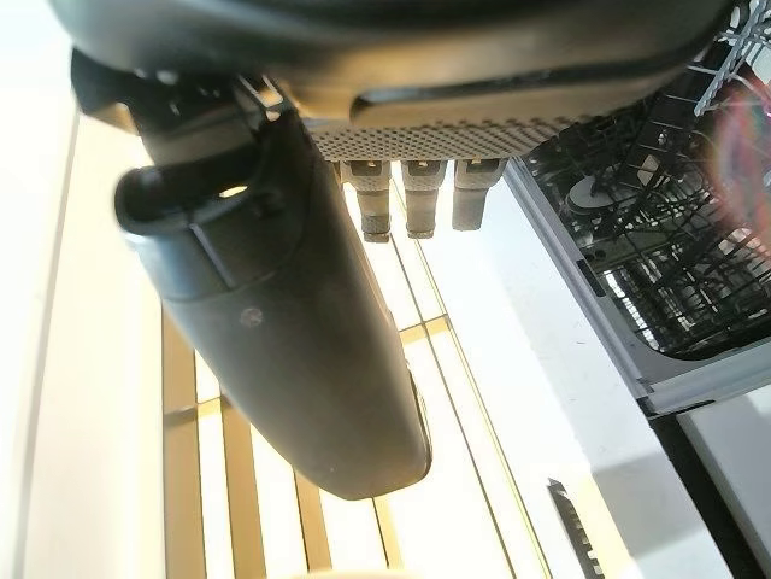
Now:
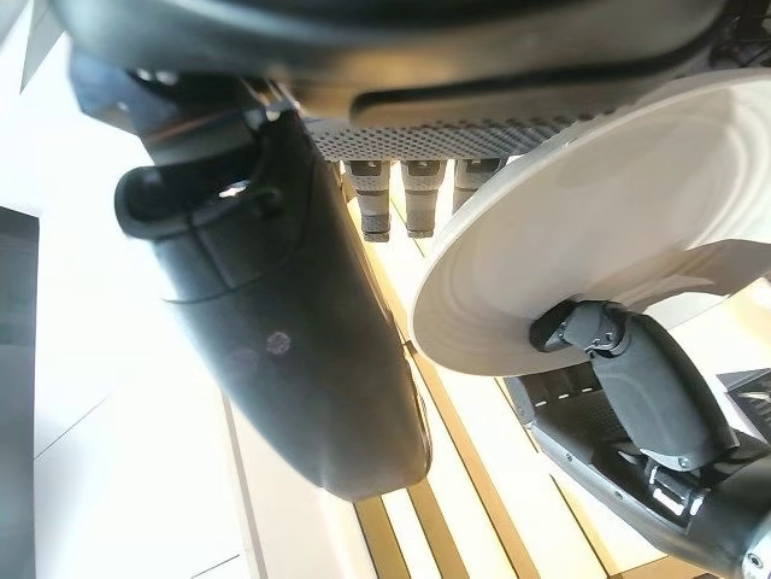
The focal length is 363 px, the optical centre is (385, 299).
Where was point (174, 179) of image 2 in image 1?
on the gripper
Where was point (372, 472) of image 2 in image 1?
on the gripper
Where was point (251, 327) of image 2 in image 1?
on the gripper
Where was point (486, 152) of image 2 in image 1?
on the gripper
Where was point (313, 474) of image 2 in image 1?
on the gripper
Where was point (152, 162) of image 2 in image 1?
on the gripper
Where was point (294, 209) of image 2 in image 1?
on the gripper
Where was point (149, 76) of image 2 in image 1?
on the gripper
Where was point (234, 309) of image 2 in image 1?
on the gripper
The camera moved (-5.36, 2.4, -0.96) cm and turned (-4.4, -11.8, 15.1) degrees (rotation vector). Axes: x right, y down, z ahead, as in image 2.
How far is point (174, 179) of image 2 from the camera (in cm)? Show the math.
Match in image 1: it moves with the camera, so can't triangulate
Depth by eye ≈ 5.2 cm
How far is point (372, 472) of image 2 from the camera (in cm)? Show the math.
Match in image 1: it moves with the camera, so can't triangulate
Depth by eye ≈ 8.9 cm
